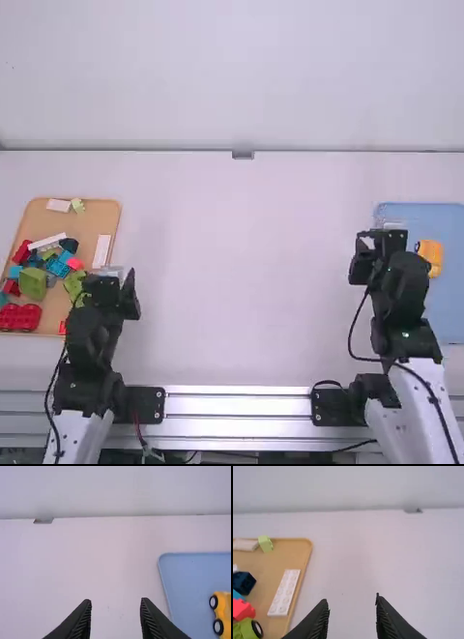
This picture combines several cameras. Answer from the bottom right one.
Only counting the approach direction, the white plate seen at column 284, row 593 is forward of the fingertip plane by 13 centimeters.
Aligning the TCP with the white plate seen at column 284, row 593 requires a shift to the left.
